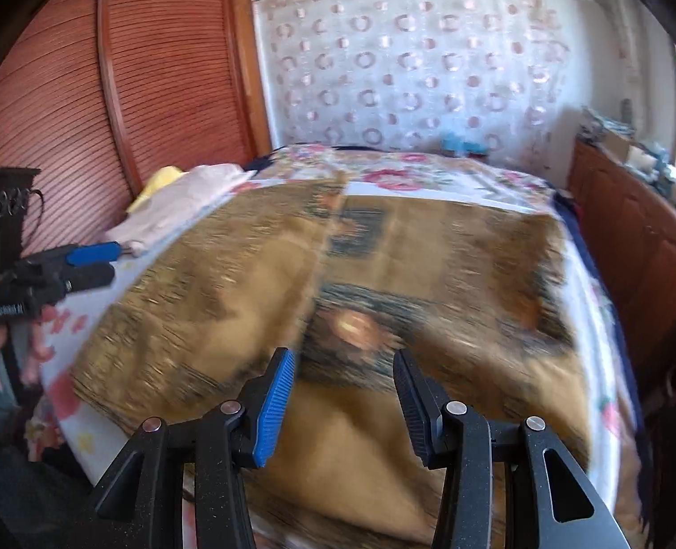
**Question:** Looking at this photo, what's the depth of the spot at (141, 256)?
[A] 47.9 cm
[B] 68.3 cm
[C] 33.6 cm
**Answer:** [C] 33.6 cm

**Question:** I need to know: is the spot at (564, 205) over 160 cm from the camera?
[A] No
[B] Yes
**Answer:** [A] No

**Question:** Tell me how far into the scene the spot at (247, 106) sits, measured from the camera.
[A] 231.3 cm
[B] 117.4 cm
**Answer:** [B] 117.4 cm

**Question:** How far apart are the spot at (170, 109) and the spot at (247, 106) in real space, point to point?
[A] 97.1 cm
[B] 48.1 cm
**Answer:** [B] 48.1 cm

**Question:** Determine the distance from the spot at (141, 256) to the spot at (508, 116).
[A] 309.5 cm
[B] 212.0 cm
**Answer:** [B] 212.0 cm

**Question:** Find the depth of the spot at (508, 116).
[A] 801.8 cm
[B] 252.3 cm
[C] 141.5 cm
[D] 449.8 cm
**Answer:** [C] 141.5 cm

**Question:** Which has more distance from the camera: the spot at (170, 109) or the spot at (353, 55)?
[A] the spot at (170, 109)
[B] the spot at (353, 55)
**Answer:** [B] the spot at (353, 55)

